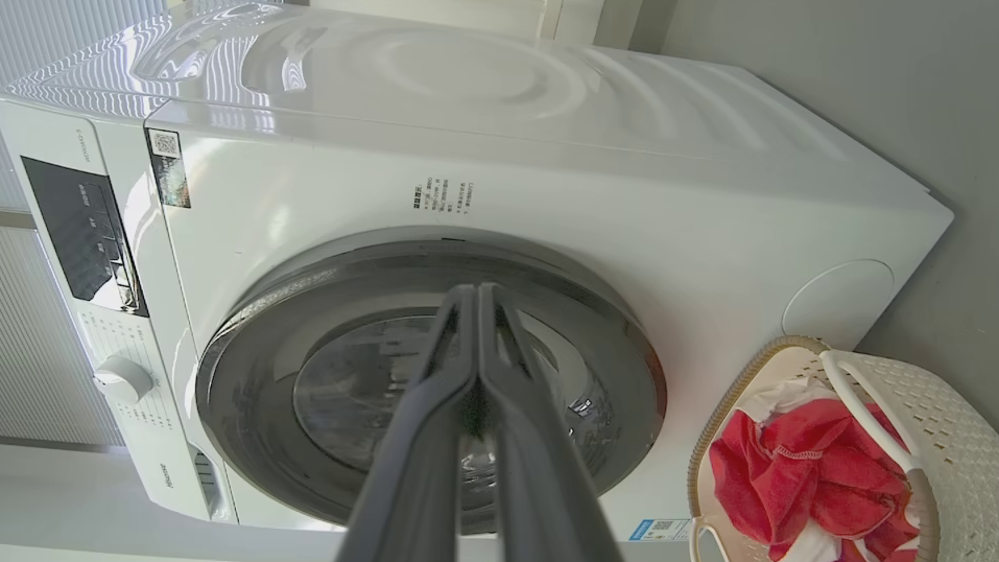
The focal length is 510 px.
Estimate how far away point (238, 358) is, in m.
0.466
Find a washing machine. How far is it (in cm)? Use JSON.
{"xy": [296, 164], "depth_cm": 39.6}
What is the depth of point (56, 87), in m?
0.405
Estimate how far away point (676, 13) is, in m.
1.041
